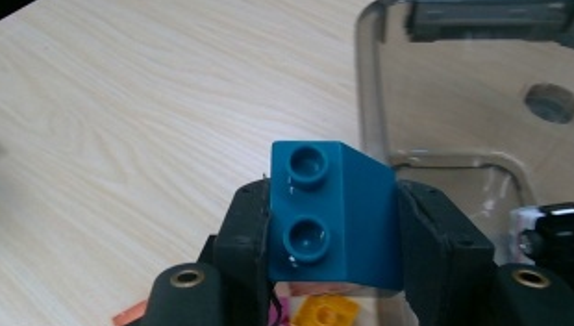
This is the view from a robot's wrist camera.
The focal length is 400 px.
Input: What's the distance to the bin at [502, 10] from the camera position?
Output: Estimated at 23.5 cm.
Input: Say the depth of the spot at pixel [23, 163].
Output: It's about 35.0 cm away.
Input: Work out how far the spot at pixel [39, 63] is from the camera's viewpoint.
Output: 42.9 cm.
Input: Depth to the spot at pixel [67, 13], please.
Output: It's roughly 48.1 cm from the lens.
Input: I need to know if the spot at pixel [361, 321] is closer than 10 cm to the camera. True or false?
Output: False
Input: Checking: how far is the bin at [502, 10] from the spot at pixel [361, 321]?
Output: Close to 20.7 cm.
